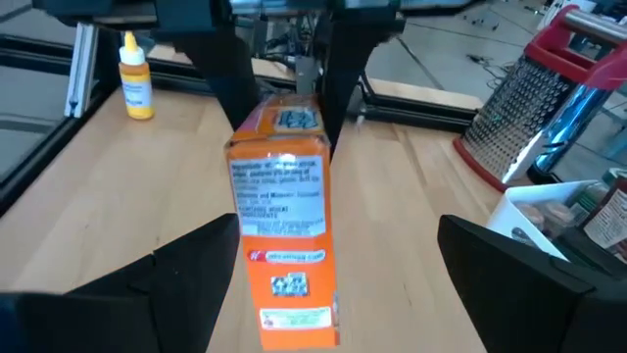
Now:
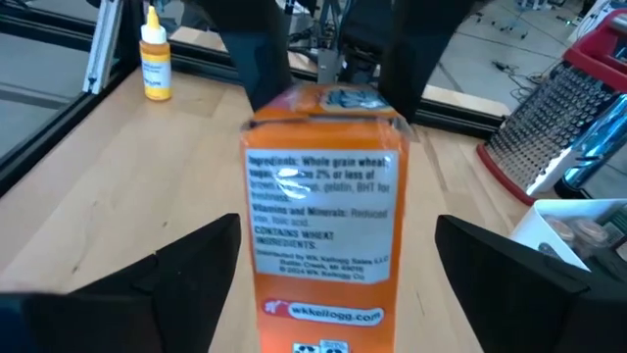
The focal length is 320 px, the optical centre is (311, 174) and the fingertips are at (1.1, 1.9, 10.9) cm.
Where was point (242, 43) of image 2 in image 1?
[217, 78]
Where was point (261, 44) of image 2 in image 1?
[233, 78]
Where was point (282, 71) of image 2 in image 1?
[252, 96]
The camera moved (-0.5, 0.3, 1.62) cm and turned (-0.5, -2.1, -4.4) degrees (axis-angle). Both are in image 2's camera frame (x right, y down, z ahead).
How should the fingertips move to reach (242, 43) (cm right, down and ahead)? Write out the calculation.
In image 1: (217, 78)
Lens distortion: small
With the camera's turn undone = (217, 78) rotated by (0.5, 2.1, 4.4) degrees = (237, 69)
Disparity in y = 69 − 43 = 26 px
Pixels from centre = 69 − 174 = -105 px
Depth = (focal length × move down − pixels from centre × move ahead) ÷ disparity = (320 × 0.3 − (-105) × 1.62) ÷ 26 = (96 − (-170.1)) ÷ 26 = 266.1 ÷ 26 = 10.2 cm
Right of the camera = (x − centre x) × depth ÷ focal length = (242 − 311) × 10.2 ÷ 320 = -2.2 cm
Down from the camera = (y − centre y) × depth ÷ focal length = (43 − 174) × 10.2 ÷ 320 = -4.2 cm
Offset = (right, down, depth) − fingertips = (-2.2, -4.2, 10.2) − (1.1, 1.9, 10.9) = (-3.3, -6.1, -0.7) cm
Between the fingers? no
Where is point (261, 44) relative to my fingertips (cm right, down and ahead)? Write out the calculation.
In image 1: (233, 78)
Lens distortion: small
With the camera's turn undone = (233, 78) rotated by (0.5, 2.1, 4.4) degrees = (253, 70)
Disparity in y = 70 − 44 = 26 px
Pixels from centre = 70 − 174 = -104 px
Depth = (focal length × move down − pixels from centre × move ahead) ÷ disparity = (320 × 0.3 − (-104) × 1.62) ÷ 26 = (96 − (-168.48)) ÷ 26 = 264.48 ÷ 26 = 10.2 cm
Right of the camera = (x − centre x) × depth ÷ focal length = (261 − 311) × 10.2 ÷ 320 = -1.6 cm
Down from the camera = (y − centre y) × depth ÷ focal length = (44 − 174) × 10.2 ÷ 320 = -4.1 cm
Offset = (right, down, depth) − fingertips = (-1.6, -4.1, 10.2) − (1.1, 1.9, 10.9) = (-2.7, -6.0, -0.7) cm
Between the fingers? no
